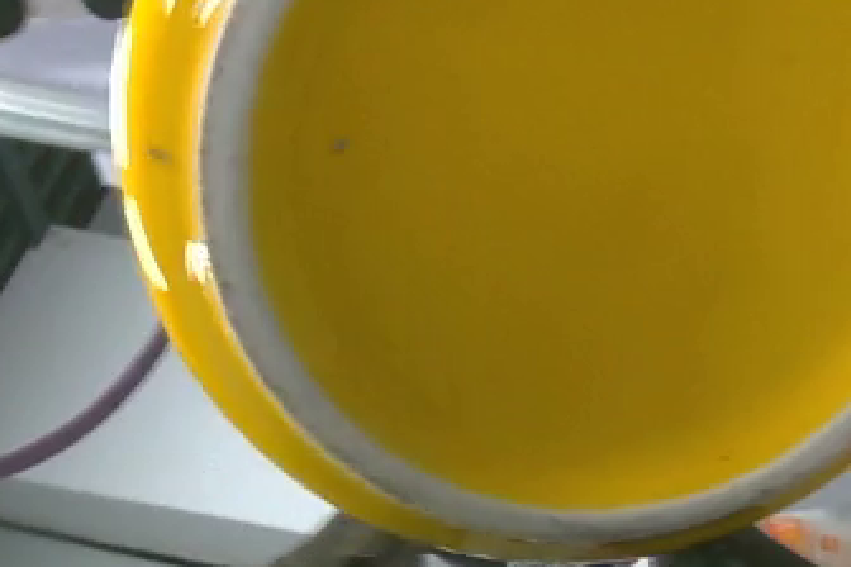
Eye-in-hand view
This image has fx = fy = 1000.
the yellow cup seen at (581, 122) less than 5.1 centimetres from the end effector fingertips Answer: no
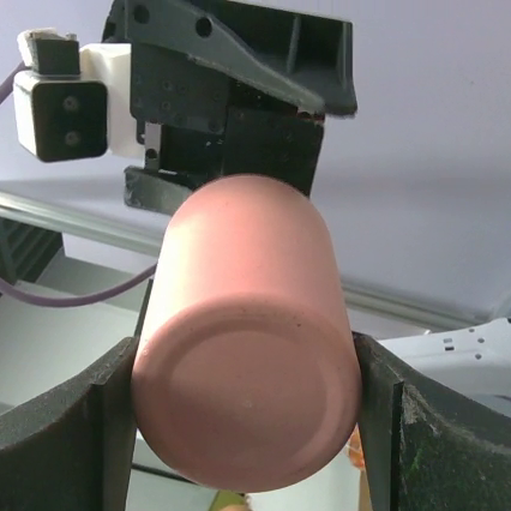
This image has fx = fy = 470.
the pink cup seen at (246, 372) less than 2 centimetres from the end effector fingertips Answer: no
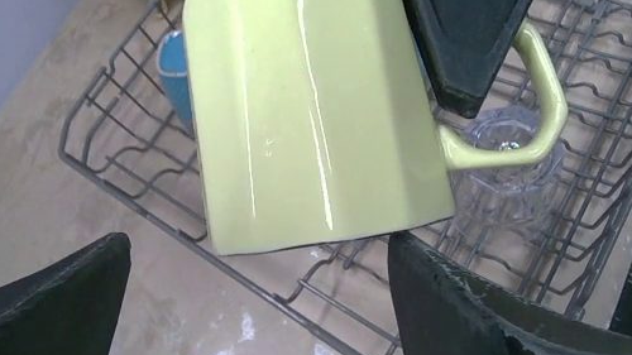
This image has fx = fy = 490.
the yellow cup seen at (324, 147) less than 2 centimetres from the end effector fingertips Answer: no
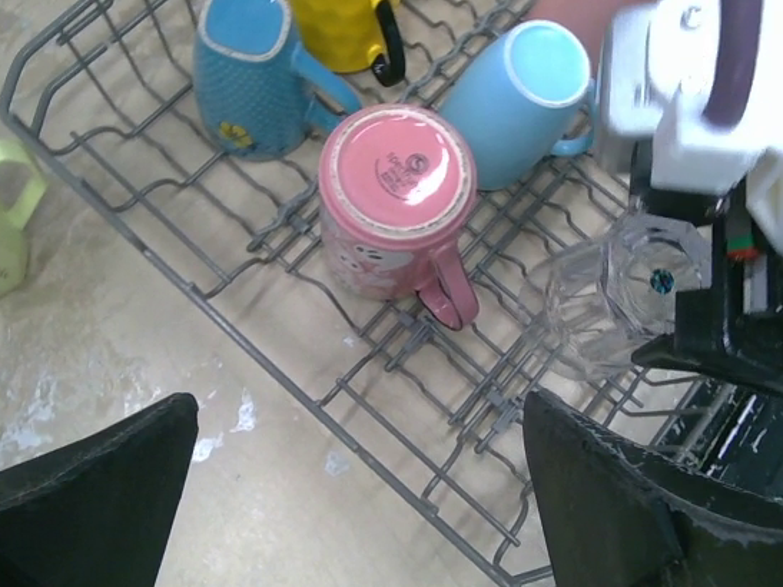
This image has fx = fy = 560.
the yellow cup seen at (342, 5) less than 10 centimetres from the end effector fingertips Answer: no
